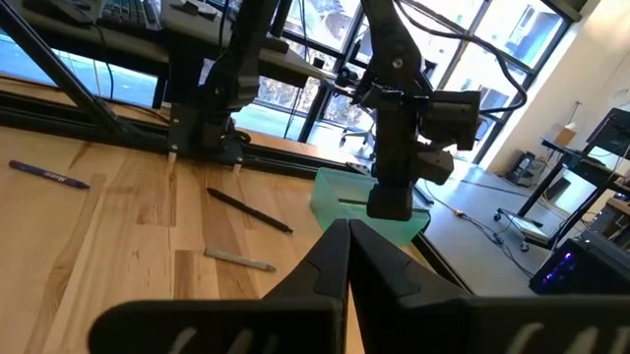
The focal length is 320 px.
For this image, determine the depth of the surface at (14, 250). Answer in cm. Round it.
That's 28 centimeters.

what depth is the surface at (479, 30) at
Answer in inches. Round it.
About 163 inches.

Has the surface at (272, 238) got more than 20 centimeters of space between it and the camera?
Yes

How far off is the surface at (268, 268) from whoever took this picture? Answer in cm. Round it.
Approximately 39 centimeters.

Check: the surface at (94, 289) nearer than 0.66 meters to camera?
Yes

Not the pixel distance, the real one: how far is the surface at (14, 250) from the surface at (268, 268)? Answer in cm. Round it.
I'd say 24 centimeters.

